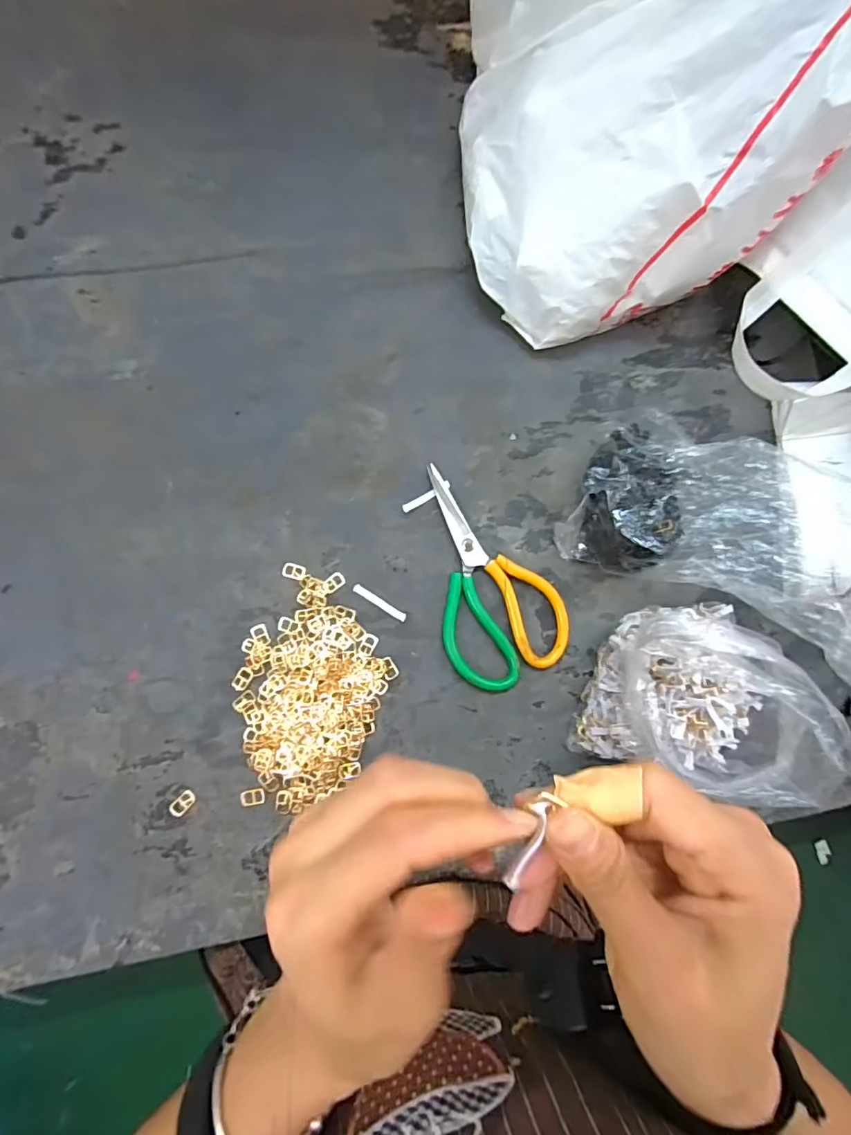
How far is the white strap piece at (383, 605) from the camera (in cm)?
42.9
